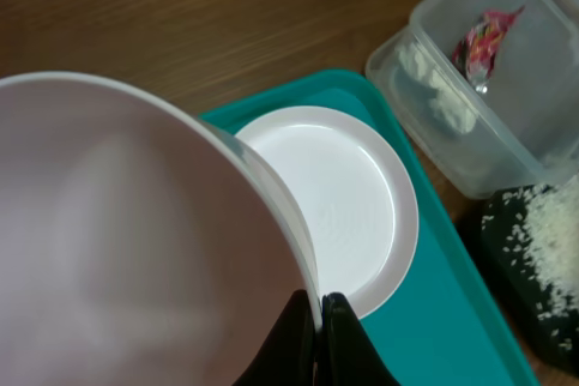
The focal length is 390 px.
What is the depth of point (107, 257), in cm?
12.8
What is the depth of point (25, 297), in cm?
11.9
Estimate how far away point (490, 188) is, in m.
0.375
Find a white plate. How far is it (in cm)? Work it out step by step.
Position in the image: (335, 162)
Endpoints: (296, 107), (394, 290)
Apparent span = √((394 - 296)² + (290 - 107)²) = 208 px
Real span ≈ 17.8 cm
Depth = focal length × real span / apparent span = 390 × 17.8 / 208 = 33.4 cm
